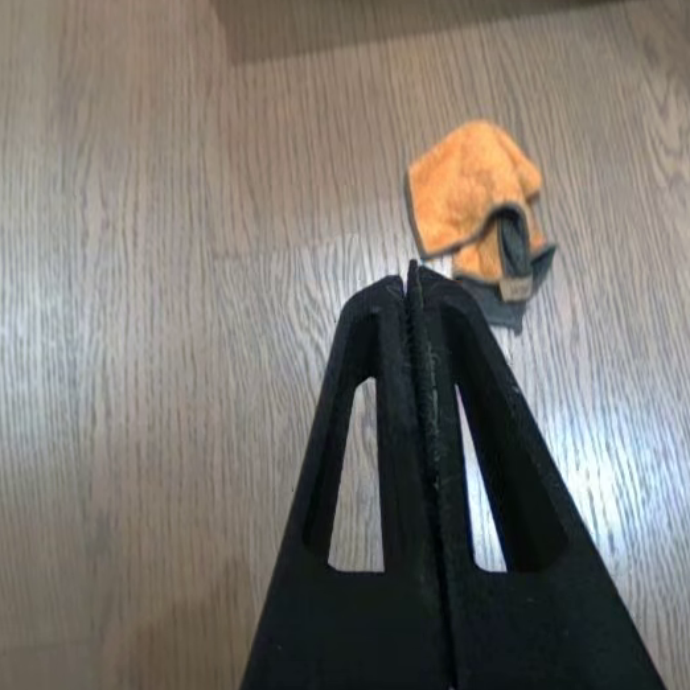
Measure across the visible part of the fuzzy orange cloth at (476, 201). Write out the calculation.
Real size ≈ 13.9 cm
Edges: (469, 122), (484, 282)
Size in pixels = √((484 - 469)² + (282 - 122)²) = 161 px
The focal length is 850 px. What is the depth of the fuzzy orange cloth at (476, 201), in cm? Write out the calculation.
Depth = focal length × real size / size in pixels = 850 × 13.9 / 161 = 73.4 cm
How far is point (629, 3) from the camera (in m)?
0.77
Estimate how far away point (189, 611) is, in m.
0.66
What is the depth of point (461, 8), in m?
0.77
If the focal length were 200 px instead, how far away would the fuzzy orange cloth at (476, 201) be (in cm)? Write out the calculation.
Depth = focal length × real size / size in pixels = 200 × 13.9 / 161 = 17.3 cm
